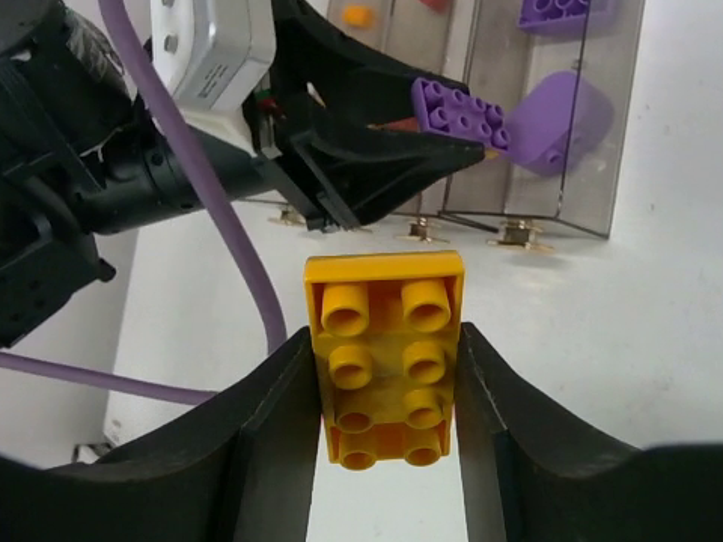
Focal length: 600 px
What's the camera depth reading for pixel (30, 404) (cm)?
Approximately 87.5 cm

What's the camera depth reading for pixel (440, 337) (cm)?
Approximately 13.1 cm

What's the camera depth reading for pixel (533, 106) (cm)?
Approximately 34.7 cm

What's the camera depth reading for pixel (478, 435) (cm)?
Approximately 9.3 cm

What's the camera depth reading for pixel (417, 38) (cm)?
Approximately 45.6 cm

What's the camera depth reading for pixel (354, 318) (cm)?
Approximately 12.8 cm

